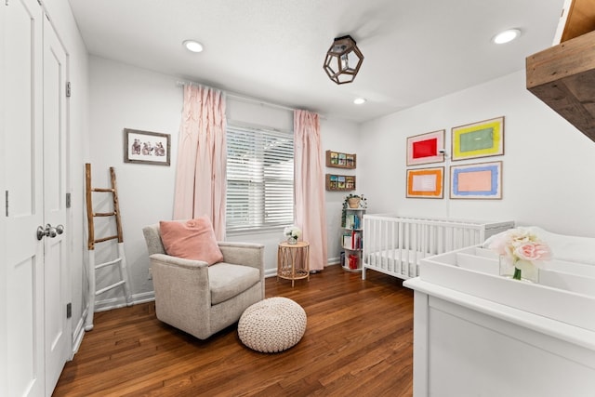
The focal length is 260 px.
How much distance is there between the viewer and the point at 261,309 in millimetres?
1983

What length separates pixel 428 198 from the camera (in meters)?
3.46

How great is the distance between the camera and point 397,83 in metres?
2.93

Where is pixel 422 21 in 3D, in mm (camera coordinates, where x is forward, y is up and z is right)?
(1909, 1285, 909)

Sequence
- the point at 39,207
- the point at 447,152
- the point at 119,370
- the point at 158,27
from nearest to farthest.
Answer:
the point at 39,207 → the point at 119,370 → the point at 158,27 → the point at 447,152

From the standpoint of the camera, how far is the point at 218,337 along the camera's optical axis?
2000 millimetres

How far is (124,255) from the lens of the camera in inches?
98.2

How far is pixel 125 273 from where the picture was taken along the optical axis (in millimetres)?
2486

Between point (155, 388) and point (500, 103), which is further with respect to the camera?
point (500, 103)

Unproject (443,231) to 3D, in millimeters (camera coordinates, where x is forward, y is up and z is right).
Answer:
(2877, -367, 1605)

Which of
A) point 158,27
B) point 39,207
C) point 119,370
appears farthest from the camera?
point 158,27

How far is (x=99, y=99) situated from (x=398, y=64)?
2.85 meters

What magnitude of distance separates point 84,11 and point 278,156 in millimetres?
2294

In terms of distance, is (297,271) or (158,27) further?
(297,271)

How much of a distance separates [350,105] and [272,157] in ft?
4.27

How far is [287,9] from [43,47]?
1404 mm

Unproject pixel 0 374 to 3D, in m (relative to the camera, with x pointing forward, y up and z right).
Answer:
(0.92, -0.61, -1.04)

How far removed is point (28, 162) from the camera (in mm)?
1178

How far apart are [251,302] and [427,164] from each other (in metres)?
2.78

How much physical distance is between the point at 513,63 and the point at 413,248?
6.69 feet

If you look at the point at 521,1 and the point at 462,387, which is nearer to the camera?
the point at 462,387

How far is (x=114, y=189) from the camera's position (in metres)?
2.44

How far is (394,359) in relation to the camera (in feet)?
5.76
